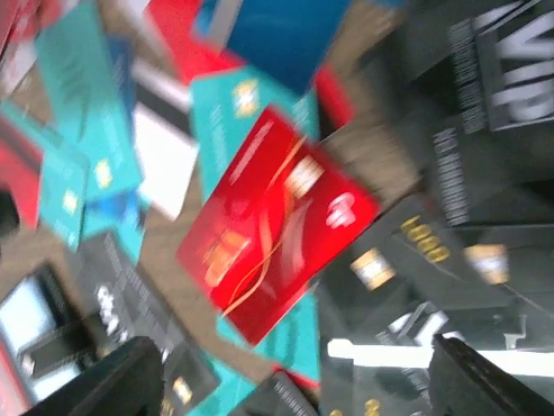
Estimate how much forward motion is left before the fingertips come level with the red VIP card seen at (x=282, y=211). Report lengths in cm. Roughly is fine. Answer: 7 cm
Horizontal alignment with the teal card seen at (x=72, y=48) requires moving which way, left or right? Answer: left
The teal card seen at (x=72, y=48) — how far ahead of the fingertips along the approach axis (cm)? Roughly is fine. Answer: 14 cm
